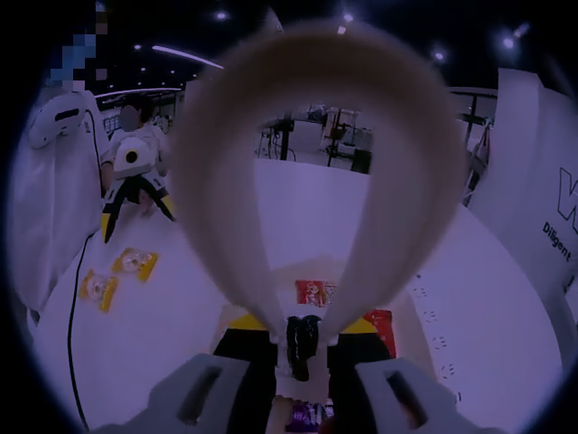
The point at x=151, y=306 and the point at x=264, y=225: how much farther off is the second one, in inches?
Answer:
6.5
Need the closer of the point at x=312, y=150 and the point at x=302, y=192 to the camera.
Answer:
point at x=302, y=192
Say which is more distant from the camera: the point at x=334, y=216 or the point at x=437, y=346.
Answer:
point at x=334, y=216
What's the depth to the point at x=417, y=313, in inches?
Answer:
6.4
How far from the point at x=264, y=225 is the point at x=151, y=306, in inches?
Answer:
8.6
